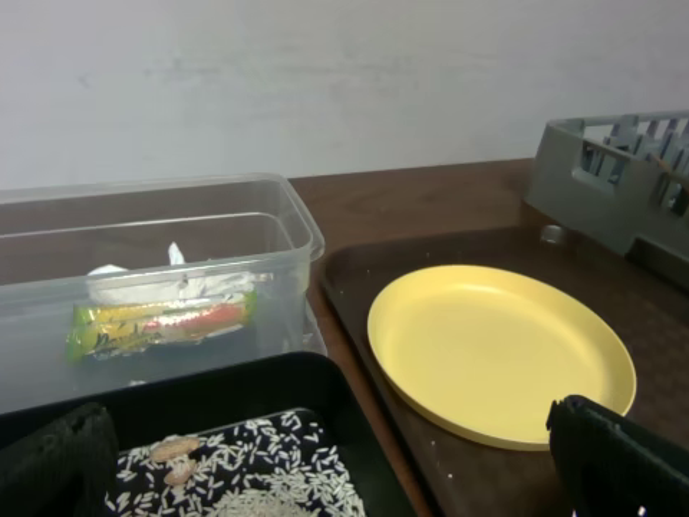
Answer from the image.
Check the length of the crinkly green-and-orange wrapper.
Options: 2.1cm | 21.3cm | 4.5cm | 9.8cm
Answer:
9.8cm
